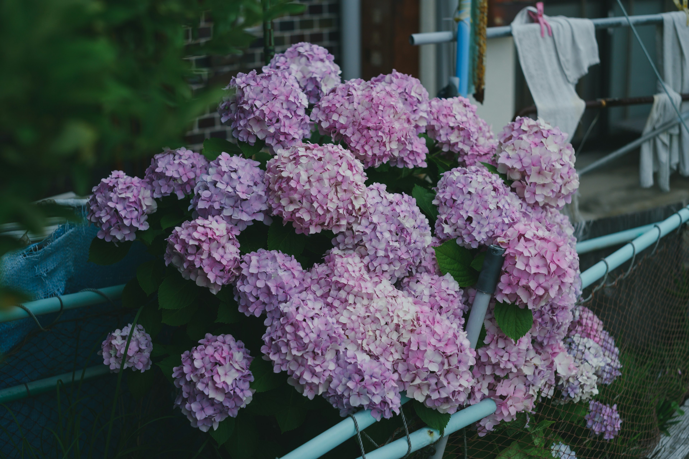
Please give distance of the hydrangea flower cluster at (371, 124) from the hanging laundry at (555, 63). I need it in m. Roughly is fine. 1.2 meters
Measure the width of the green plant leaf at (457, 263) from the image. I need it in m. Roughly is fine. 0.1 meters
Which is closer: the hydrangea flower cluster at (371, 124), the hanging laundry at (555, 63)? the hydrangea flower cluster
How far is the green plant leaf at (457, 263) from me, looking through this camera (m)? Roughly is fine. 1.6 meters
